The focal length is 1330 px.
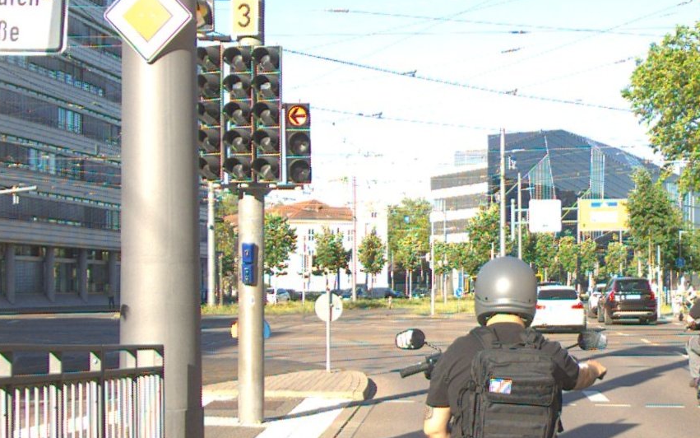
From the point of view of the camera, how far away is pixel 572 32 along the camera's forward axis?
26.6 m

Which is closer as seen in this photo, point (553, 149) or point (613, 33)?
point (613, 33)

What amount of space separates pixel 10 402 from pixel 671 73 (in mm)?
50949

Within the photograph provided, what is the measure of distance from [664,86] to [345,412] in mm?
50572

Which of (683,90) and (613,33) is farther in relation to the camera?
(683,90)

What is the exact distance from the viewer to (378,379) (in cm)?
2026

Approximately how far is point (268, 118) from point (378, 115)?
19116 millimetres

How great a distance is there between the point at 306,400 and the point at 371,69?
10884 mm

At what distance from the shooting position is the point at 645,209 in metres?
73.5

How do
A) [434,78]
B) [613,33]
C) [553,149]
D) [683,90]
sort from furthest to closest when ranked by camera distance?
[683,90]
[553,149]
[434,78]
[613,33]

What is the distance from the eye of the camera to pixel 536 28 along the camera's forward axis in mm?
22846

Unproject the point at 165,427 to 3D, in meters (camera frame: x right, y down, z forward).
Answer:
(-1.15, 1.26, 8.51)

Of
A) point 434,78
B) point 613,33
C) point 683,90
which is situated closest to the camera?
point 613,33

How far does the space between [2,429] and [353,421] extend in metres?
3.60

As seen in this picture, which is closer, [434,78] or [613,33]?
[613,33]

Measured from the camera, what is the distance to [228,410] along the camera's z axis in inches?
605

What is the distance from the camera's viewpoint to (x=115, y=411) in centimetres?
731

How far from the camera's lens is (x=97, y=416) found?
22.9ft

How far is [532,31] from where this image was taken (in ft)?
87.0

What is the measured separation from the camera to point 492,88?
32.7m

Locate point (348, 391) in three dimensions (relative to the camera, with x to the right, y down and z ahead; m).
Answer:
(-0.02, 2.11, 17.09)

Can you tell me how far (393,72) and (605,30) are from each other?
4.48m

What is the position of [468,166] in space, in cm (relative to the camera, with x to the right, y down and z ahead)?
(423, -176, 4722)
